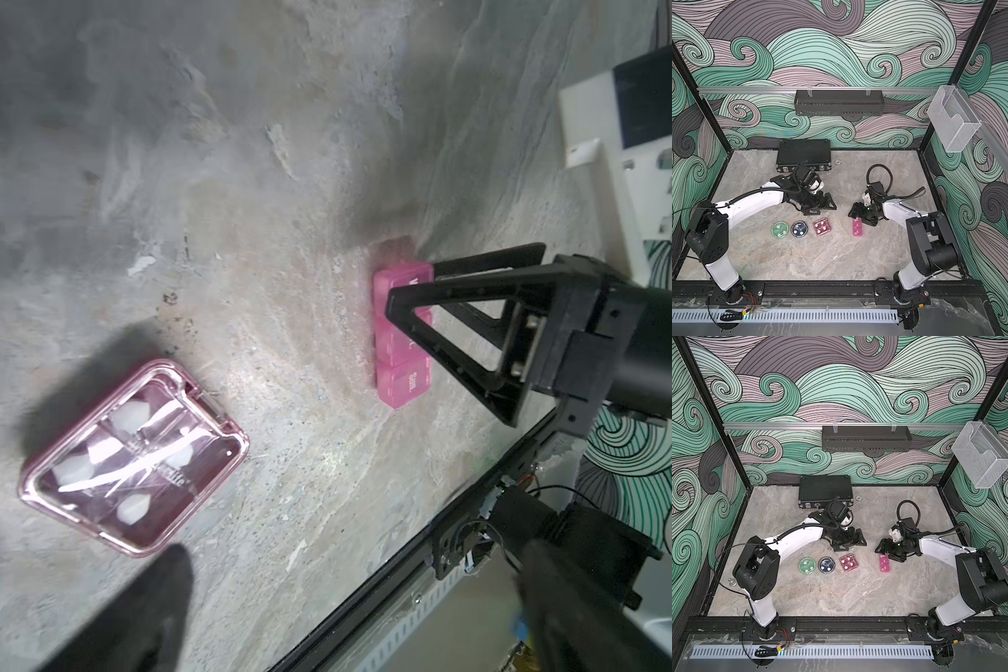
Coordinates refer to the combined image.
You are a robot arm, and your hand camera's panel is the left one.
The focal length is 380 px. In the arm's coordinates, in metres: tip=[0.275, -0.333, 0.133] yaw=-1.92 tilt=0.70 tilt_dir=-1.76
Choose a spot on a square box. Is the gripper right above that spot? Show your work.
Square box: at (134, 460)
Where the gripper would land: (205, 392)
Offset right in the image ≈ -0.033 m
Offset up in the image ≈ -0.018 m
Image right, in the arm's axes = (cos(yaw), sin(yaw)) = (cos(-1.92), sin(-1.92)) = (-0.342, -0.940)
Image up, in the arm's axes = (-sin(yaw), cos(yaw)) = (0.940, -0.342)
Move = offset right * image right + offset up * image up = -0.033 * (-0.342, -0.940) + (-0.018) * (0.940, -0.342) = (-0.006, 0.037) m
Target = tip + move = (0.275, -0.333) + (-0.006, 0.037) = (0.269, -0.296) m
Distance to move = sqrt((-0.006)^2 + 0.037^2) = 0.037 m
Lined up (within 0.02 m)? 0.037 >= 0.02, so no
